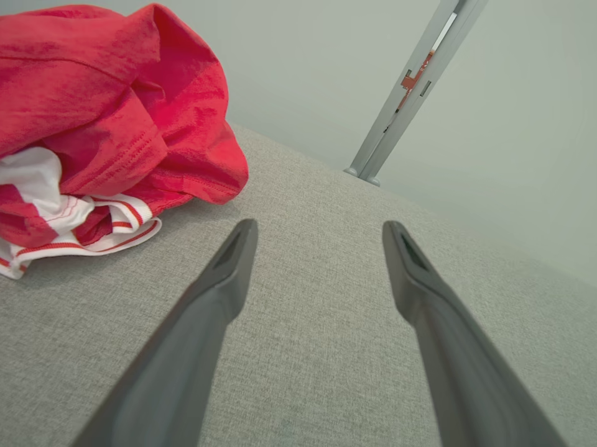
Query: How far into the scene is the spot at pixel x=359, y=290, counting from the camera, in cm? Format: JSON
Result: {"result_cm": 26.8}
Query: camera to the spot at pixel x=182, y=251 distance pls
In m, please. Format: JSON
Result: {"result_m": 0.234}
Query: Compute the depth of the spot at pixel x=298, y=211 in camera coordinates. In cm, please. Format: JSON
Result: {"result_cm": 32.0}
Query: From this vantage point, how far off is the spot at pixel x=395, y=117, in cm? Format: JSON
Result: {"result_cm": 69.0}
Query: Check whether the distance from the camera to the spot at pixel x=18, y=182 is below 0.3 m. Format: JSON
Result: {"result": true}
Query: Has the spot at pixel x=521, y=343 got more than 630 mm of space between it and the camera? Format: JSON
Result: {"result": false}
